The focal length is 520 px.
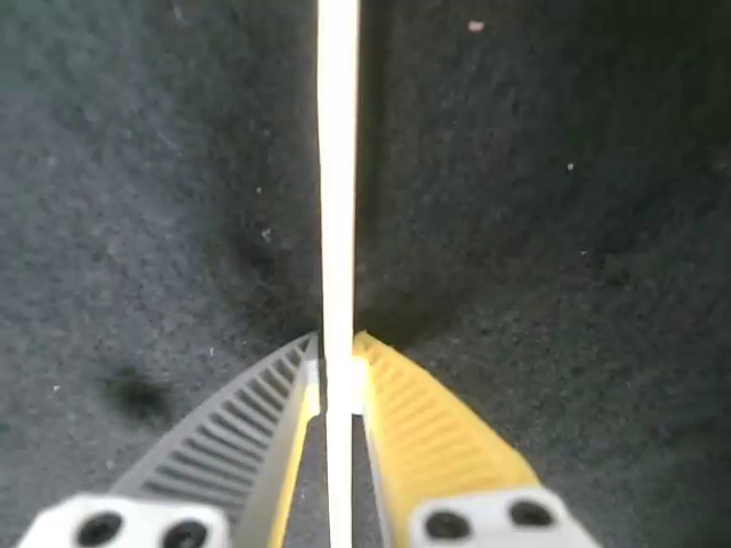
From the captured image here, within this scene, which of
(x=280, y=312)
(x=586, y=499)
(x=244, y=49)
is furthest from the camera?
(x=586, y=499)

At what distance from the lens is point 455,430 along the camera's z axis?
0.095 m

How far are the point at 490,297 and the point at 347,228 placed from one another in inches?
1.34

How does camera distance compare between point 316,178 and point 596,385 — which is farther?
point 596,385

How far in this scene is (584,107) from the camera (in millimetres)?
86

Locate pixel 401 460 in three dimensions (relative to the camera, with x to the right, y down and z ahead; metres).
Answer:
(0.009, 0.033, 0.090)

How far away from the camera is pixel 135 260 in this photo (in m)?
0.090

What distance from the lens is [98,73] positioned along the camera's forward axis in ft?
0.244

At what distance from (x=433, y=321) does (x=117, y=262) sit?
6.1 centimetres

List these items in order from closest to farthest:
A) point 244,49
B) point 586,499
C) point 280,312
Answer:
point 244,49 → point 280,312 → point 586,499

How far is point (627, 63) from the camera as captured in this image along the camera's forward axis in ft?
0.272

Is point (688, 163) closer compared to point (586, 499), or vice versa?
point (688, 163)

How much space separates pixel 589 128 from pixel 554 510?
0.061 m

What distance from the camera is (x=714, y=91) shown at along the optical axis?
0.284 ft

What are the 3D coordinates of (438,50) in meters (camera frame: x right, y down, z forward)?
(0.013, -0.033, 0.079)

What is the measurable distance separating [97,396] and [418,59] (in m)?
0.089

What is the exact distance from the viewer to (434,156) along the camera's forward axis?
89mm

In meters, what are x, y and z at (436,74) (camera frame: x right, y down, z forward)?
(0.013, -0.030, 0.081)

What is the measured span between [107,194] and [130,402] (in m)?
0.047

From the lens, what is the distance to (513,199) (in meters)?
0.094

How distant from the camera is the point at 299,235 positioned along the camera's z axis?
0.092m

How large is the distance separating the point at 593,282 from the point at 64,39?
10.1 centimetres
